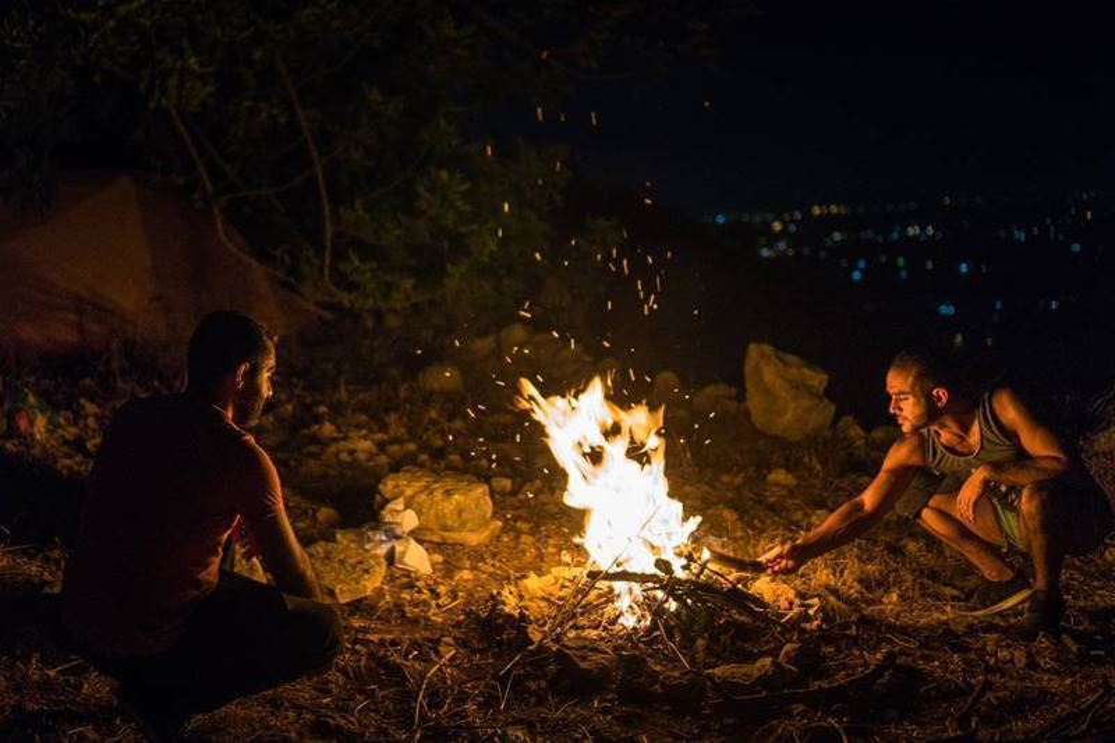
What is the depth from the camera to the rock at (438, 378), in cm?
842.2
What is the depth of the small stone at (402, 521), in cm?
570.3
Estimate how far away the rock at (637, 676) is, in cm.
425.0
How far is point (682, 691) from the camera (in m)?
4.156
